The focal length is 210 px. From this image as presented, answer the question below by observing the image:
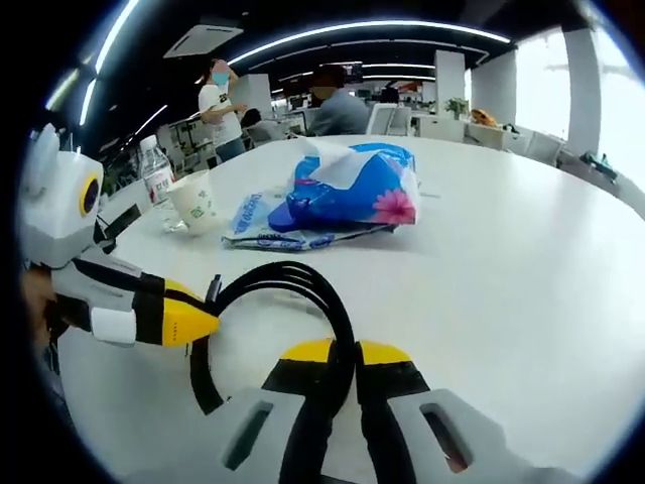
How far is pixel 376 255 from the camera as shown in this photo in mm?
206

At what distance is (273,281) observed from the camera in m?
0.165

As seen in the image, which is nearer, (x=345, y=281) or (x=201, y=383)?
(x=201, y=383)

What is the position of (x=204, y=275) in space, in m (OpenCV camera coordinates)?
(-0.153, 0.033, 0.201)

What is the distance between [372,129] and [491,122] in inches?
85.17

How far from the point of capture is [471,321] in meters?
0.135

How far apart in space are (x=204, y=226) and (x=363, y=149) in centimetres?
24.4

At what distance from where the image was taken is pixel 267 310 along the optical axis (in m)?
0.163

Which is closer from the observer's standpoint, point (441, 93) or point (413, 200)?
point (413, 200)

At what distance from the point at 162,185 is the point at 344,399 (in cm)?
38.3

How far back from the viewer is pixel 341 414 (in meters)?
0.096

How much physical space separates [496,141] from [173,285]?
334.4 centimetres

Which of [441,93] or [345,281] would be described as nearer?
[345,281]

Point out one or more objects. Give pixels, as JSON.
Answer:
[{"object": "cable", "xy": [287, 277]}]

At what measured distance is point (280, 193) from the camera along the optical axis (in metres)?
0.304

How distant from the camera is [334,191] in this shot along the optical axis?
0.198 metres

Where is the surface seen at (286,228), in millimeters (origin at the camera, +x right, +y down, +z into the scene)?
(-64, -20, 241)

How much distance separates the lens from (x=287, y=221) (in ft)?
0.800
